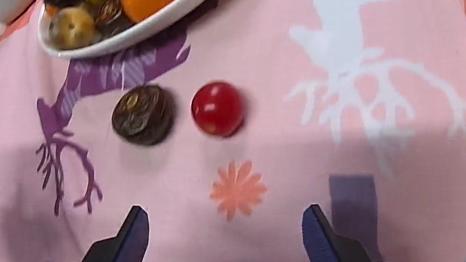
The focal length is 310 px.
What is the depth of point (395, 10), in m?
0.164
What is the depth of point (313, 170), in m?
0.156
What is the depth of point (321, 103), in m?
0.167
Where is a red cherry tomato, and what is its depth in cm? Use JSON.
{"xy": [218, 107], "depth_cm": 16.7}
